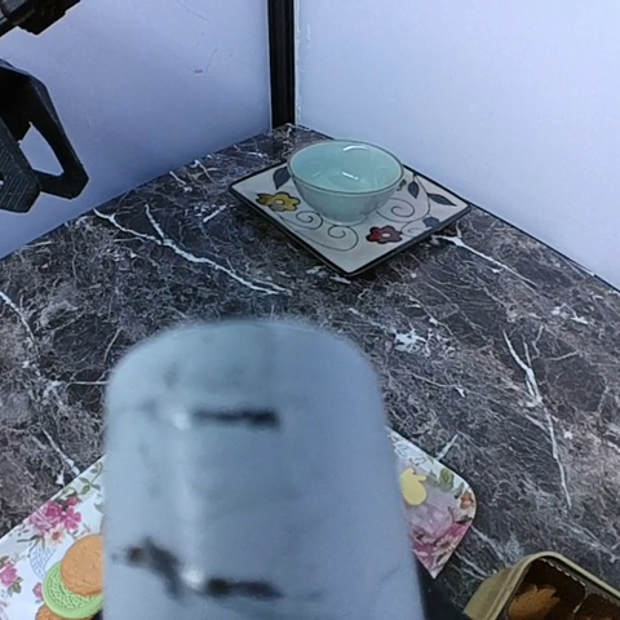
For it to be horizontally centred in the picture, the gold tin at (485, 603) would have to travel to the left.
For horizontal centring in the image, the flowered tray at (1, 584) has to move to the right.
